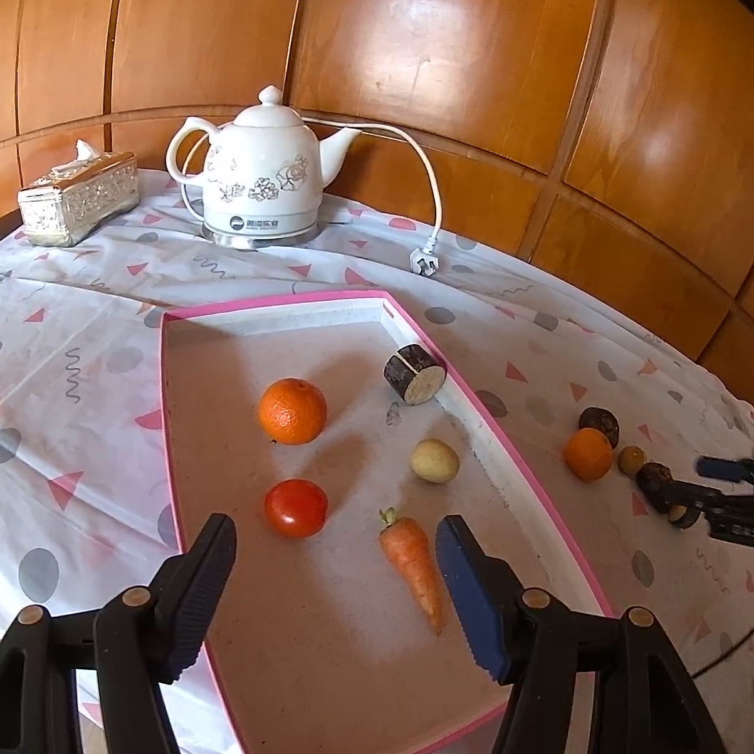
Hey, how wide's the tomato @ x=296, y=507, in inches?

1.2 in

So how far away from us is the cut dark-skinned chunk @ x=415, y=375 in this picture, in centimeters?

23.9 cm

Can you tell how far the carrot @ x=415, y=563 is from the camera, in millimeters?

168 mm

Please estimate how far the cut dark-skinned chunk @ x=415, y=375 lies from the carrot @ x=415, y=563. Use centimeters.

11.9 cm

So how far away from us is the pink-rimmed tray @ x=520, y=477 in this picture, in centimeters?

20.4 cm

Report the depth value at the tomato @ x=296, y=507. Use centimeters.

17.4 cm

